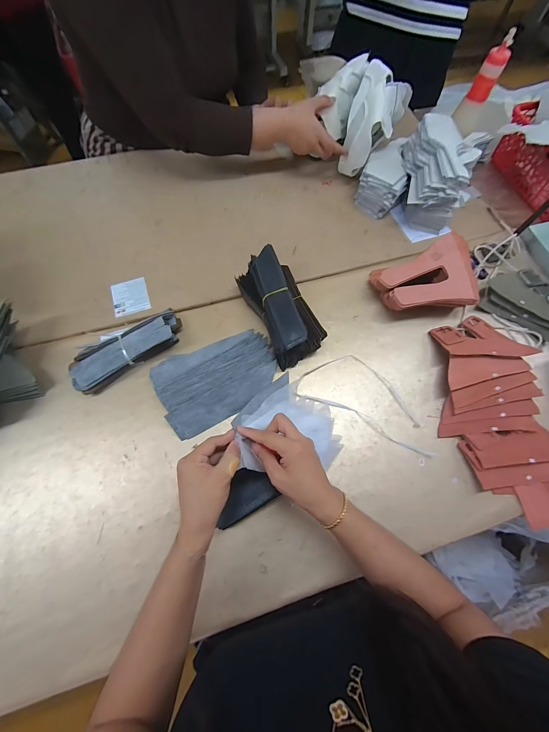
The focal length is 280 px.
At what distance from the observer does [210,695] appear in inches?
14.52

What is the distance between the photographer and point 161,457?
0.478 metres

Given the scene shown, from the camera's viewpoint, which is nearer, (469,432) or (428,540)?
(428,540)

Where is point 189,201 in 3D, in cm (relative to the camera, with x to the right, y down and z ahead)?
(-20.4, -39.6, 68.2)

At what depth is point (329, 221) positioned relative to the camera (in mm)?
669

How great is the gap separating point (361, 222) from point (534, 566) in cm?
92.1

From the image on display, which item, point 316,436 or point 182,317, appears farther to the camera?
point 182,317

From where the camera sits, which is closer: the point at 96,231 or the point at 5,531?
the point at 5,531

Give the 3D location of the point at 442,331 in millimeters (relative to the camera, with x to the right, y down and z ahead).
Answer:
(329, -67, 554)

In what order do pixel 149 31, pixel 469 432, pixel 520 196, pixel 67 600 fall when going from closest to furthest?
pixel 67 600 → pixel 469 432 → pixel 149 31 → pixel 520 196

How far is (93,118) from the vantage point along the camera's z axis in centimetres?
73.3

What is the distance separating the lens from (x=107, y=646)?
376 millimetres

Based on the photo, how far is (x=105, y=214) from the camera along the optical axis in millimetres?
680

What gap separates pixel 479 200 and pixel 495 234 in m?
0.115

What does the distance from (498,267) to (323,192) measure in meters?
0.433

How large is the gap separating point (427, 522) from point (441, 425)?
6.33 inches

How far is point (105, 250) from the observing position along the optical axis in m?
0.644

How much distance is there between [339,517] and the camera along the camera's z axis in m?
0.340

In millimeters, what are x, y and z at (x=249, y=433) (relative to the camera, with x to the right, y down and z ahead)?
(-32, 87, 369)

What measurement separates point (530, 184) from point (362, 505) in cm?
83.5

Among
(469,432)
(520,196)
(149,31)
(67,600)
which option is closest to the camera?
(67,600)

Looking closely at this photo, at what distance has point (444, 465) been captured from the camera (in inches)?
18.73

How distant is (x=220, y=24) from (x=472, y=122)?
0.653 m
